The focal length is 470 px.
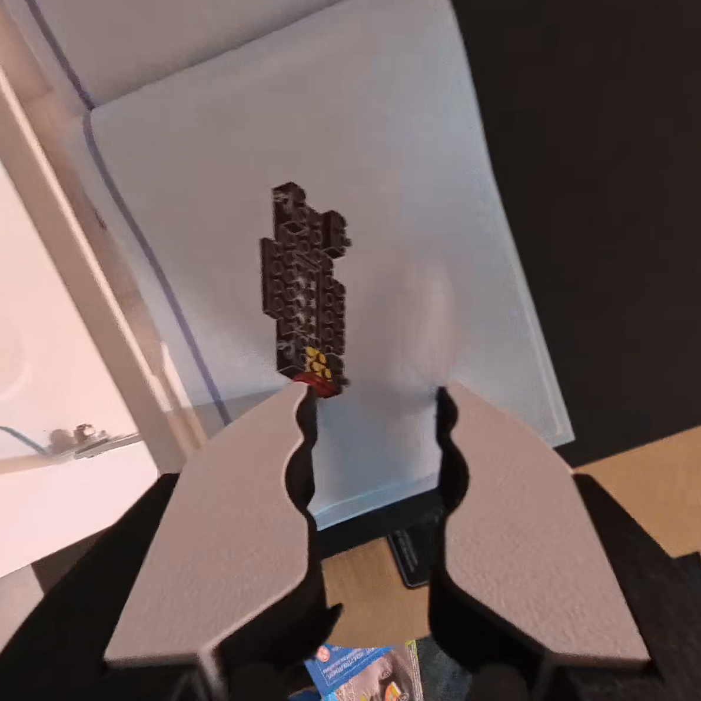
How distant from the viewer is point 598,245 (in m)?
0.130

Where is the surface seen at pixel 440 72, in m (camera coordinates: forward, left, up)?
(0.126, -0.023, 0.066)

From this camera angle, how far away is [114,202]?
0.420 feet

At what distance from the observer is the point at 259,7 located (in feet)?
0.428

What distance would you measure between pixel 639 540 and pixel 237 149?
0.123m

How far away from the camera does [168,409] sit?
0.432ft

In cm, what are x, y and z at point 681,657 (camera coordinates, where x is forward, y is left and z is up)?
(5.4, -4.4, -4.0)

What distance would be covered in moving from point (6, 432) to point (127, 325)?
0.576 ft

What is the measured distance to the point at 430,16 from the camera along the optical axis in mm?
125

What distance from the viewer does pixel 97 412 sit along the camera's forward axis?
291 mm

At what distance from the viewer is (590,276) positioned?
5.15 inches

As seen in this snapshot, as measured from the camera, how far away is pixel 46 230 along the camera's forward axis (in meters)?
0.129

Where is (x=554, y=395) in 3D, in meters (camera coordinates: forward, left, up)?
(0.132, -0.059, -0.014)

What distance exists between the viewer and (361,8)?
4.98 inches
